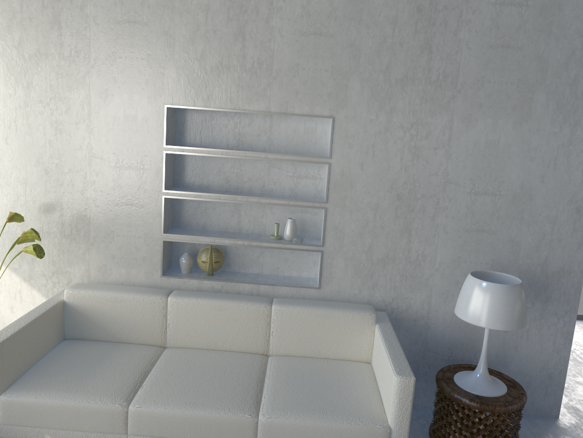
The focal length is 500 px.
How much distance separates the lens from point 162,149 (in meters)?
2.83

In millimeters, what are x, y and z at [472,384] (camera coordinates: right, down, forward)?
(932, 850, 2595)

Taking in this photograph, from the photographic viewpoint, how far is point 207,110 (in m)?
2.99

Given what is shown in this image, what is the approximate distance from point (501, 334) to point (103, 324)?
89.3 inches

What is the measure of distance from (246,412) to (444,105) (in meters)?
1.86

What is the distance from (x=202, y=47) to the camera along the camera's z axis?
273cm

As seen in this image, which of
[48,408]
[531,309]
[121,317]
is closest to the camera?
[48,408]

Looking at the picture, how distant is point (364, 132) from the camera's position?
2780 millimetres

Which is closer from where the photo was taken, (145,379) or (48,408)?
(48,408)

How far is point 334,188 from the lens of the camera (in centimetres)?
284

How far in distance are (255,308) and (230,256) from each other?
522 millimetres

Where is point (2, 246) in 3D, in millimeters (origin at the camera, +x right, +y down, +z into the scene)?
(-1689, 158, 2951)

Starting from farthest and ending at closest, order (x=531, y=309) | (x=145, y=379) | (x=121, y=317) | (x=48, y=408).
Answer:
(x=531, y=309) > (x=121, y=317) > (x=145, y=379) > (x=48, y=408)

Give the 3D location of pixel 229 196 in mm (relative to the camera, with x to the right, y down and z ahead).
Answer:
(-353, -127, 2858)

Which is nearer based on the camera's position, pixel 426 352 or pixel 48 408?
pixel 48 408

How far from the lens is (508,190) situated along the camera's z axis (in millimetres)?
2810

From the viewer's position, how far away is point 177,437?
2.20 metres

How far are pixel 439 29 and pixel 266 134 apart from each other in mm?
1111

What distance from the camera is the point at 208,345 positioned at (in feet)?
9.08

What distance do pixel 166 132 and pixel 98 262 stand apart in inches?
33.9

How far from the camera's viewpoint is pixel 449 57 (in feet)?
8.85

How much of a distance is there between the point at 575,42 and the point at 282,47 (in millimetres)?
1553

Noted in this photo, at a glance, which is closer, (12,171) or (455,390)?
(455,390)
